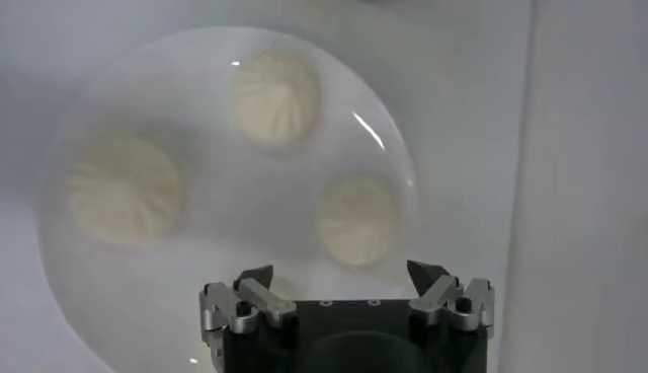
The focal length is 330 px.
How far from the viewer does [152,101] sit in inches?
10.78

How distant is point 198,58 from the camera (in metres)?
0.281

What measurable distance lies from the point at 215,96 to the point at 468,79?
296mm

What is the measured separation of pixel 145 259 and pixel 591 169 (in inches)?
21.84

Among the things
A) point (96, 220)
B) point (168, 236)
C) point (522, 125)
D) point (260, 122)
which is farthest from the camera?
point (522, 125)

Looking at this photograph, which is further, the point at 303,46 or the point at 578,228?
the point at 578,228

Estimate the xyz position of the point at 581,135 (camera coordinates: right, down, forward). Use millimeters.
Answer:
(353, -79, 457)

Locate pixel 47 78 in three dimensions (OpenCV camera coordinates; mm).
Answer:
(-224, -91, 264)

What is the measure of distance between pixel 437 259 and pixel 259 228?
0.648ft

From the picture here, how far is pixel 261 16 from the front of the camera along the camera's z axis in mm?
327

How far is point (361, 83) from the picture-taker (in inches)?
12.83

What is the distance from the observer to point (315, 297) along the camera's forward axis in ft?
1.029

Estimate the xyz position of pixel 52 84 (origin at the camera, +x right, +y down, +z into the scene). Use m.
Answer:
(-0.221, -0.086, 0.265)

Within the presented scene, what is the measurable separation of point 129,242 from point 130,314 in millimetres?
63

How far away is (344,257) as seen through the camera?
0.327 metres

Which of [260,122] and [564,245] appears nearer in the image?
[260,122]

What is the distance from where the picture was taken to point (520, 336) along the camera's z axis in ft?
1.272

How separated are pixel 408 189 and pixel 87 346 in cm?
30.5

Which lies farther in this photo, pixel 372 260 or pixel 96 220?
pixel 372 260

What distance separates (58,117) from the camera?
265 mm

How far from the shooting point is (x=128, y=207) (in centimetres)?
23.3

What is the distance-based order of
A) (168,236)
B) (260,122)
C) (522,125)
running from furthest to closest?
(522,125) → (260,122) → (168,236)

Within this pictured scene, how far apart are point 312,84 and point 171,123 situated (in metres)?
0.130
